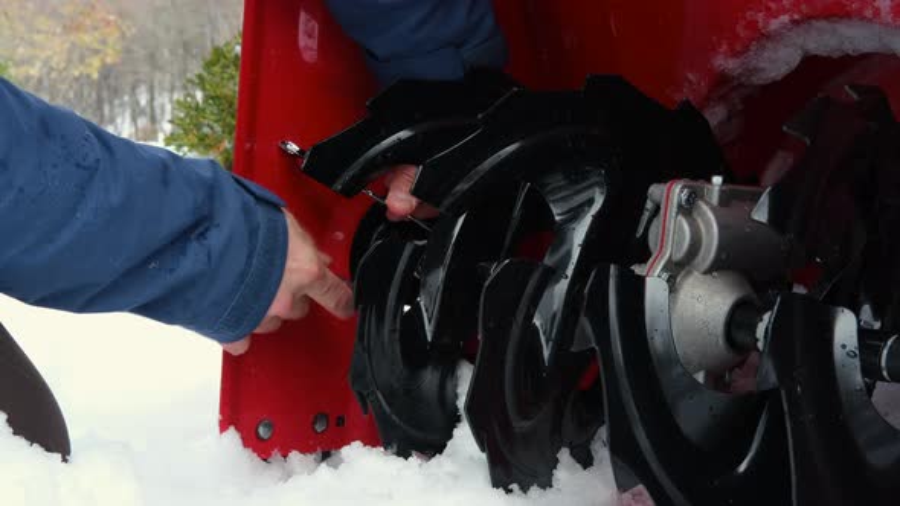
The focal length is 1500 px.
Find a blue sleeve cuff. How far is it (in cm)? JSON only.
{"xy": [257, 275], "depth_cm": 126.2}
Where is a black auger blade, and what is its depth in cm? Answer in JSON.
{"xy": [421, 319], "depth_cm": 134.3}
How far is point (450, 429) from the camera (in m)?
1.325
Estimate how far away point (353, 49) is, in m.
1.407
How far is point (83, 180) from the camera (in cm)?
114.5
